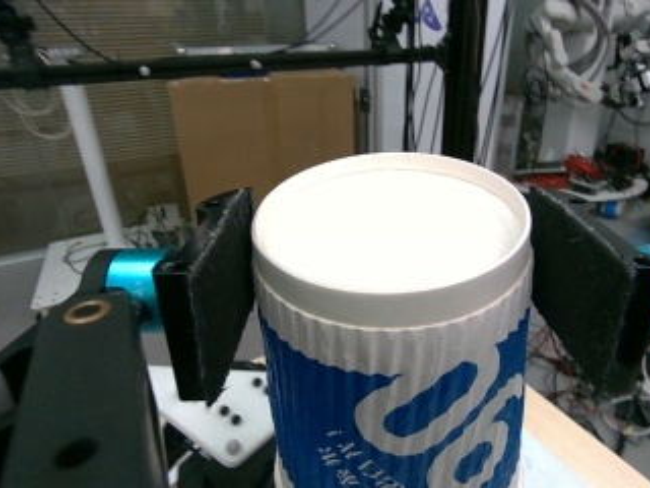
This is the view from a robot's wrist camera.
the top cup at pixel (393, 336) camera range: 0.08m
the point at (466, 55) vs the point at (179, 228) farther: the point at (179, 228)
viewer distance to the point at (185, 375): 0.08m
lens-to-point at (25, 206) distance: 2.23m
straight-line distance the top cup at pixel (393, 336) to the point at (185, 375): 0.04m
the point at (72, 224) camera depth: 2.34m
